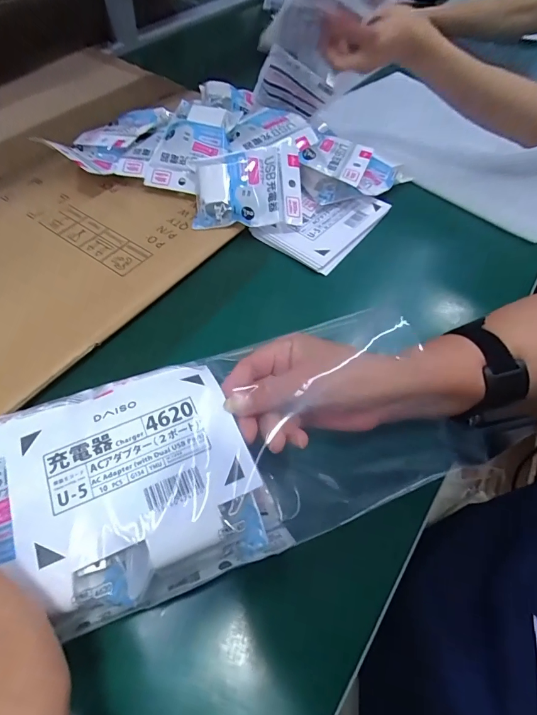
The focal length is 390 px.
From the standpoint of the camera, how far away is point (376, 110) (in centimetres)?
60.4

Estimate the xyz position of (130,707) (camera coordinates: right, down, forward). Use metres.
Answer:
(-0.086, 0.216, 0.232)

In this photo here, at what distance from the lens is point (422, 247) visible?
23.66 inches

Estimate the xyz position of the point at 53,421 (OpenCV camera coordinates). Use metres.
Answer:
(-0.148, 0.044, 0.252)

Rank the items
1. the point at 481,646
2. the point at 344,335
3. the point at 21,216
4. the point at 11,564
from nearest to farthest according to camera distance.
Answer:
the point at 11,564 → the point at 481,646 → the point at 21,216 → the point at 344,335

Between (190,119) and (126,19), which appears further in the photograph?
(126,19)

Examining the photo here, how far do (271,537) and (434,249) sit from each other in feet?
1.630

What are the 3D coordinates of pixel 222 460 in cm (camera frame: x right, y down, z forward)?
(-3.1, 6.6, 24.7)

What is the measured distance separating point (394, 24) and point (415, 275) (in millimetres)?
326

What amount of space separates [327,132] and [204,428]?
48.9 cm

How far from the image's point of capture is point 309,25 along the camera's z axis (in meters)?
0.447

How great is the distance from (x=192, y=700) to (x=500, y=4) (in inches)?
41.97

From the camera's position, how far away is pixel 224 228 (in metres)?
0.459

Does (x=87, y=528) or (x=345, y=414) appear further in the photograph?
(x=345, y=414)

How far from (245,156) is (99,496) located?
41.1 cm

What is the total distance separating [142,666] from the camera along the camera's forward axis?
0.806 ft

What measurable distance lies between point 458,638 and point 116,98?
2.662 feet

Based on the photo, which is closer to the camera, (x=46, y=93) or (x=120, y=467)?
(x=120, y=467)

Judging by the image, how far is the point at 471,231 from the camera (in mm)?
573

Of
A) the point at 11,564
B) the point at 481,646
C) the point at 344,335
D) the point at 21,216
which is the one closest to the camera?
the point at 11,564

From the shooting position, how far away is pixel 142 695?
23.7 cm

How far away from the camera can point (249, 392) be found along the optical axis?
268 millimetres

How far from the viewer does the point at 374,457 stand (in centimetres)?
32.7
